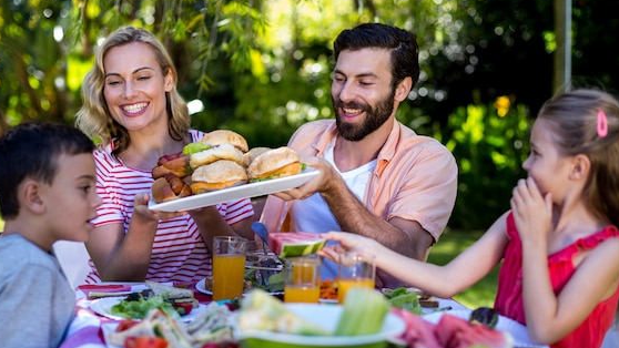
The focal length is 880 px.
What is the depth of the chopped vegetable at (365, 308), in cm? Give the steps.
Edges: (342, 310), (390, 310)
Real span: about 9.3 cm
Span in pixels = 390 - 342 = 48 px
Depth = focal length * real span / span in pixels = 880 * 9.3 / 48 = 170.5 cm
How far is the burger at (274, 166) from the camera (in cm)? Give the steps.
Edges: (246, 170), (299, 159)
Real span: about 18.4 cm
Span in pixels = sqrt((299 - 246)^2 + (170 - 159)^2) = 54 px
Depth = focal length * real span / span in pixels = 880 * 18.4 / 54 = 299.9 cm
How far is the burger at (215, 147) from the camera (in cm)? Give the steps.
Edges: (183, 152), (248, 146)
Real span: about 23.3 cm
Span in pixels = sqrt((248 - 183)^2 + (152 - 146)^2) = 65 px
Depth = focal length * real span / span in pixels = 880 * 23.3 / 65 = 315.4 cm
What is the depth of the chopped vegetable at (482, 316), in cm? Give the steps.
Edges: (471, 312), (497, 320)
Real span: about 7.7 cm
Span in pixels = sqrt((497 - 471)^2 + (320 - 312)^2) = 27 px
Depth = focal length * real span / span in pixels = 880 * 7.7 / 27 = 251.0 cm
